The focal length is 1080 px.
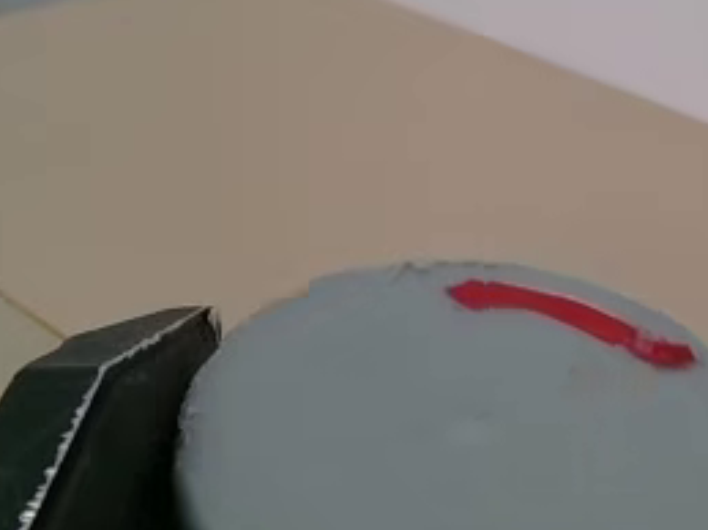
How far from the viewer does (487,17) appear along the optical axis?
0.704 metres

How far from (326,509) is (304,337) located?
1.8 cm

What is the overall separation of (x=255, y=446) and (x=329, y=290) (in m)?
0.018

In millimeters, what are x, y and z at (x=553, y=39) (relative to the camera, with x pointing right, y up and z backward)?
(128, 144, -676)

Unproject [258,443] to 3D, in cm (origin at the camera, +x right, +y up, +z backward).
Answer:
(-0.6, -1.2, -7.6)

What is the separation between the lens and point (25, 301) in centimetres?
40.1

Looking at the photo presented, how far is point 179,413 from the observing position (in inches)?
3.32

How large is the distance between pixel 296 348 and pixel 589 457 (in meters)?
0.024

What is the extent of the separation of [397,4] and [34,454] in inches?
27.32

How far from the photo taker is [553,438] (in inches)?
2.95

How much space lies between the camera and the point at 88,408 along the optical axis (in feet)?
0.238

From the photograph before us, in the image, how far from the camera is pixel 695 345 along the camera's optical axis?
89 millimetres

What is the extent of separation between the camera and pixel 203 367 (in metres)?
0.086

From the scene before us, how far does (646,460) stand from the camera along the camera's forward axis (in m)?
0.076

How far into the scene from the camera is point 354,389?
3.14 inches

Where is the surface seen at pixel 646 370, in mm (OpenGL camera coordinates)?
(23, -8, -84)
